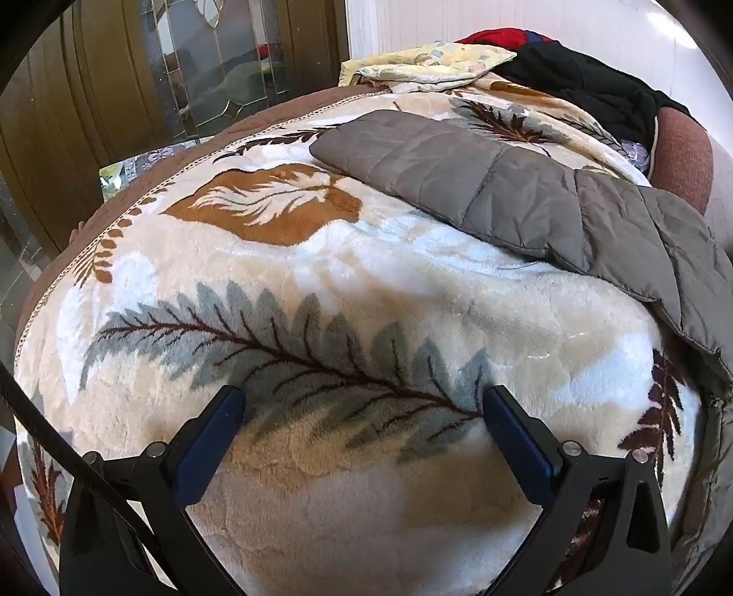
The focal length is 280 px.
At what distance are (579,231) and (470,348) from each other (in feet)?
0.339

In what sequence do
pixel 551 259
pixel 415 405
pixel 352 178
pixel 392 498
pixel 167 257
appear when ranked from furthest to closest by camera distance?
pixel 352 178, pixel 167 257, pixel 551 259, pixel 415 405, pixel 392 498

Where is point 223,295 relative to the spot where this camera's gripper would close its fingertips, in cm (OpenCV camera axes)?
(-7.5, -4.1, 0.6)

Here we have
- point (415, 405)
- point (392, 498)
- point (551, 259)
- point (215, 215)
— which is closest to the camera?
point (392, 498)

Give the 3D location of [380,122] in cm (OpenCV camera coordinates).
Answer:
(1.5, -17.7, 23.0)

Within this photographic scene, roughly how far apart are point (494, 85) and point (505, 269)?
434mm

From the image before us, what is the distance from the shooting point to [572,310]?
0.333 ft

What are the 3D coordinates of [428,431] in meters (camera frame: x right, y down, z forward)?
(0.024, 0.047, 0.098)

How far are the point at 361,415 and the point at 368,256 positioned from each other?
0.081m

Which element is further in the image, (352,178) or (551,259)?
(352,178)

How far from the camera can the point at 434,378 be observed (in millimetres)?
110

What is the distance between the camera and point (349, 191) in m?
0.189

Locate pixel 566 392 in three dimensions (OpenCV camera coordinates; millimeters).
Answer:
(84, 36, 91)

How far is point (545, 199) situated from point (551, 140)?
207 millimetres

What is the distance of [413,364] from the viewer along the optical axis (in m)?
0.114

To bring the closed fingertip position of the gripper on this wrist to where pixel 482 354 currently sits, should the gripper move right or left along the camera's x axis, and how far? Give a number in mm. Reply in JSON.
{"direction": "right", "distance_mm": 50}

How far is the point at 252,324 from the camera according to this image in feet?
0.417

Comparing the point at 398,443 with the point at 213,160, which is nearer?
the point at 398,443

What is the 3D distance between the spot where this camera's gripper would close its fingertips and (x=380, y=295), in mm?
41

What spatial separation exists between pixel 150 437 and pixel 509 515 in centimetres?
15.4

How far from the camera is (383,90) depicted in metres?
0.353

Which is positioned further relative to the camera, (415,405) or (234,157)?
(234,157)

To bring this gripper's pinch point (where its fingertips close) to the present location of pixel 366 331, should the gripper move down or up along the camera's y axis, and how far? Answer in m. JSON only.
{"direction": "up", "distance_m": 0.024}

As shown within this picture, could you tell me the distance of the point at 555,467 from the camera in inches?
2.16

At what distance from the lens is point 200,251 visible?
0.155 metres

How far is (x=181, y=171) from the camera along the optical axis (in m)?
0.245

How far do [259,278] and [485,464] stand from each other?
13.8 centimetres
